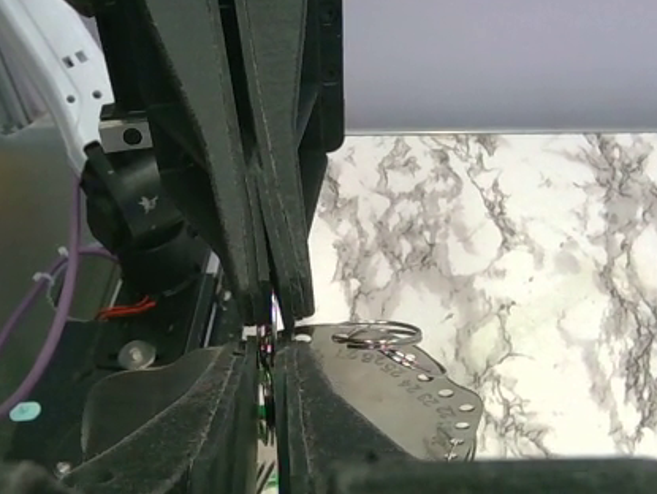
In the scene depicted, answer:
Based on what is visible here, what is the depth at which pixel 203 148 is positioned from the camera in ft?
0.465

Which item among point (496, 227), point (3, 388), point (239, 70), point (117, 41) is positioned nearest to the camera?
point (239, 70)

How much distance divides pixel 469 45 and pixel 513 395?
40.3cm

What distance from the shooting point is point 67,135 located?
432 mm

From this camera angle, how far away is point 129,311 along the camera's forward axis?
510 mm

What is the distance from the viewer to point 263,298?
0.135 meters

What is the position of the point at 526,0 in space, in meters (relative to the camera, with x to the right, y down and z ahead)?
(0.202, -0.252, 0.657)

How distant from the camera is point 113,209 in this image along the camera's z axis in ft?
1.419

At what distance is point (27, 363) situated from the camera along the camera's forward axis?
48.4cm

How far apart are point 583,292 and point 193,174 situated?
16.94 inches

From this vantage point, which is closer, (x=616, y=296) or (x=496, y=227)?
(x=616, y=296)

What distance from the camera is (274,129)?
0.458ft

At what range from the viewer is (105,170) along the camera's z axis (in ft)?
1.391

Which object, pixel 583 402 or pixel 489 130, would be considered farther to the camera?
pixel 489 130

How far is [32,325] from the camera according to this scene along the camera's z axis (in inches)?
20.13

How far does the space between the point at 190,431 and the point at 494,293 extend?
0.466 meters

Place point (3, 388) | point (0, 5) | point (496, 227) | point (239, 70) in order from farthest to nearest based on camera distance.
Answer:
1. point (496, 227)
2. point (3, 388)
3. point (0, 5)
4. point (239, 70)

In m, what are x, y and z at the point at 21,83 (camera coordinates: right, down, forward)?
(-0.367, -0.196, 0.726)

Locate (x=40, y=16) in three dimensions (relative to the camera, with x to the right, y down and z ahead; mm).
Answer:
(-202, -161, 427)

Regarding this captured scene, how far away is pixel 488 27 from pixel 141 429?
67.3cm

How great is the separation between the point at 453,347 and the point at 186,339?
8.31 inches

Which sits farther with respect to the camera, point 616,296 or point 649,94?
point 649,94

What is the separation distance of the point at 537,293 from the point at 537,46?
0.308 m
